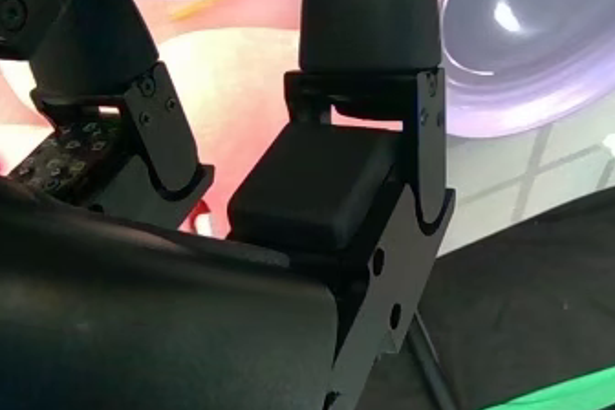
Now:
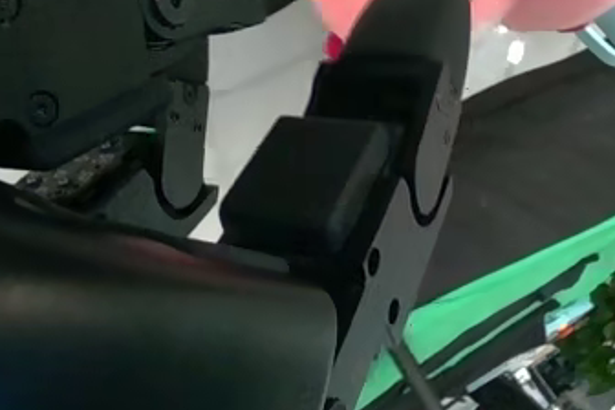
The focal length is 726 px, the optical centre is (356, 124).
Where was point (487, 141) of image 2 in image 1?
[576, 244]
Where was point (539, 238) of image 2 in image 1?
out of view
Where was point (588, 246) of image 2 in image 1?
out of view
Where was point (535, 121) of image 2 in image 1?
out of view
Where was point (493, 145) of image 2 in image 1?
[581, 248]
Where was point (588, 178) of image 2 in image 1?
out of view
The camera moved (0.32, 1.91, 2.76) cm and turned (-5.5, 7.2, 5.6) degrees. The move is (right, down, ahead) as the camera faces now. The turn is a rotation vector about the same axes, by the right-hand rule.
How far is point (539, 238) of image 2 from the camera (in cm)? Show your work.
Same point in image 1: out of view, so can't triangulate
Depth by eye ≈ 95.0 cm
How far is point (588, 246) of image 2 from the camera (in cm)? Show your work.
Same point in image 1: out of view, so can't triangulate
Depth by eye ≈ 105.3 cm
